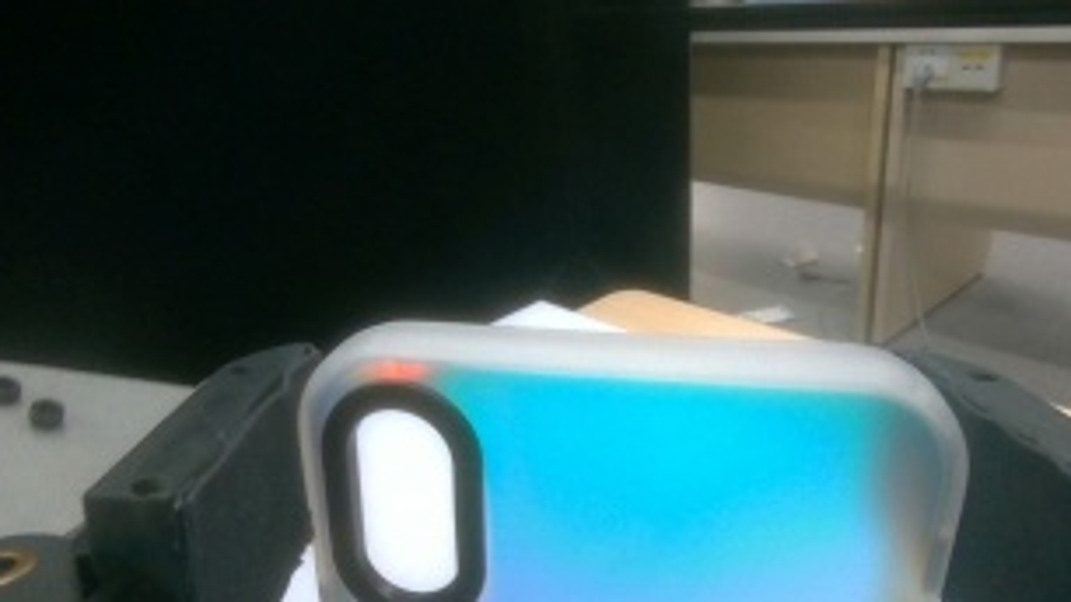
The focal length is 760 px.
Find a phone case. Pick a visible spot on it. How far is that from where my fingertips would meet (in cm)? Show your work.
Where the fingertips would meet: pixel (588, 395), depth ≈ 11.2 cm
Phone case: pixel (635, 554), depth ≈ 7.6 cm
Ahead = object depth - fingertip depth = 7.6 - 11.2 = -3.6 cm
Right of the fingertips ≈ 0.2 cm
Down from the fingertips ≈ 1.3 cm
Straight-line distance = √(ahead² + right² + down²) = √((-3.6)² + 0.2² + 1.3²) = 3.8 cm
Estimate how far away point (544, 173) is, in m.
1.53
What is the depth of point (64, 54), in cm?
89.1
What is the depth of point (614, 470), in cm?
7.4
